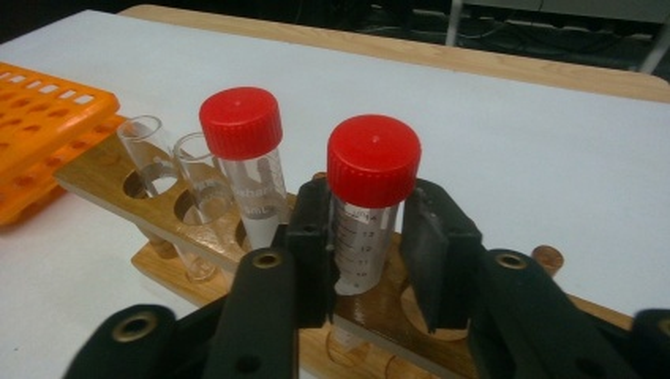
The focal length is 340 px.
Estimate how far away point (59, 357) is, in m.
0.177
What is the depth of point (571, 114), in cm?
28.9
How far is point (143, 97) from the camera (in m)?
0.357
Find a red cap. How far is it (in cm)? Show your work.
Position in the image: (373, 142)
Endpoints: (327, 161), (417, 161)
Span in pixels = 417 - 327 = 90 px
Physical span ≈ 1.8 cm
Distance from the camera = focal length · physical span / span in pixels = 340 · 1.8 / 90 = 6.8 cm
